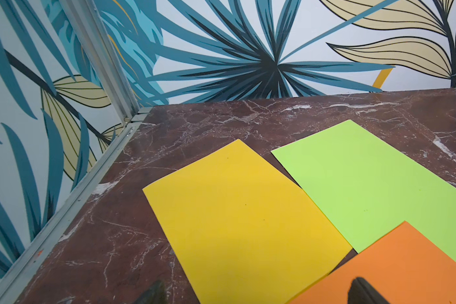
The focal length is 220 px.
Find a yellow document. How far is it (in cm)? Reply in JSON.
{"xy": [255, 242], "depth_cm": 21.8}
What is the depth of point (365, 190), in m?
0.26
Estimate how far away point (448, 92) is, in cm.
40.2
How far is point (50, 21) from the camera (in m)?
0.33
